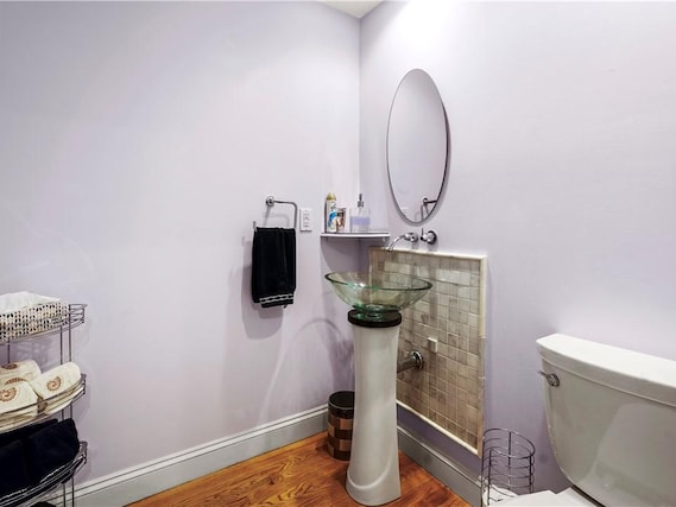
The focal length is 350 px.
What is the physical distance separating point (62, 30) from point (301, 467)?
2107 mm

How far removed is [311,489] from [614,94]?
1890 millimetres

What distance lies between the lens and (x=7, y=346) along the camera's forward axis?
125 centimetres

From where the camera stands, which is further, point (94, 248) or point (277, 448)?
point (277, 448)

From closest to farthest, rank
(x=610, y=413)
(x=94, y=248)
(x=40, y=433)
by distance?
1. (x=610, y=413)
2. (x=40, y=433)
3. (x=94, y=248)

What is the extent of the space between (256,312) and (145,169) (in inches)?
32.6

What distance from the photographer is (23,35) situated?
1241mm

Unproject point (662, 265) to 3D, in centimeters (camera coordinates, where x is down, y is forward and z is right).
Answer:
(3, 98, 90)

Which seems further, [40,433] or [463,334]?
[463,334]

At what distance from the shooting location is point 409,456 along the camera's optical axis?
182cm

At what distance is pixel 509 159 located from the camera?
136 centimetres

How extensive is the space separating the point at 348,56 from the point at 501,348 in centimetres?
176

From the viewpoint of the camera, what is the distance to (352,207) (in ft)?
6.86

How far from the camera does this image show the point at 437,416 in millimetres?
1654

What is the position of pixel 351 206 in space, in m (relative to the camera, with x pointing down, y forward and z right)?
(-0.28, 2.09, 0.08)

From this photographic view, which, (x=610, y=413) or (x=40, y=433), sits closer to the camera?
(x=610, y=413)

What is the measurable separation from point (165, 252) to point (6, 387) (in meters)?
0.67

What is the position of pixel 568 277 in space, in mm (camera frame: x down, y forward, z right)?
(80, 1190, 776)

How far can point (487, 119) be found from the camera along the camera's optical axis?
56.3 inches

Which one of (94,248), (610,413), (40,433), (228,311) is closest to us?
(610,413)

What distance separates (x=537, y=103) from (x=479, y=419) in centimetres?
124

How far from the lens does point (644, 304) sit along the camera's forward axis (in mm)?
1021

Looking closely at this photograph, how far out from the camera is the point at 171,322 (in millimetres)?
1558
